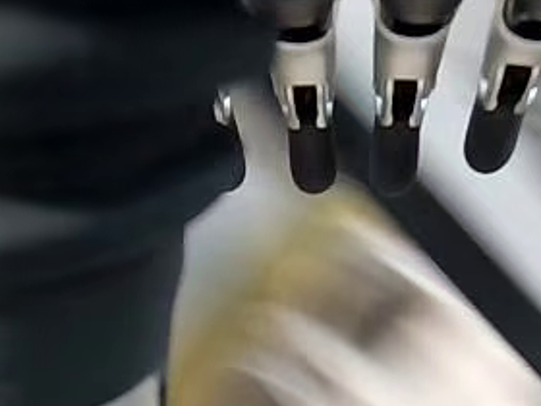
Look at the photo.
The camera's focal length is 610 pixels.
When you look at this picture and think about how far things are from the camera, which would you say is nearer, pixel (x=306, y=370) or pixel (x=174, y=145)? Pixel (x=174, y=145).
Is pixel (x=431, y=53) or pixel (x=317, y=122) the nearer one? Pixel (x=431, y=53).
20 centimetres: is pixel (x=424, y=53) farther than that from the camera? Nope.
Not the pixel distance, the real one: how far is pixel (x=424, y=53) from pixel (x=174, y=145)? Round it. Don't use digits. Nine centimetres.
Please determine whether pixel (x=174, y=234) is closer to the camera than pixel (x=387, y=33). Yep.
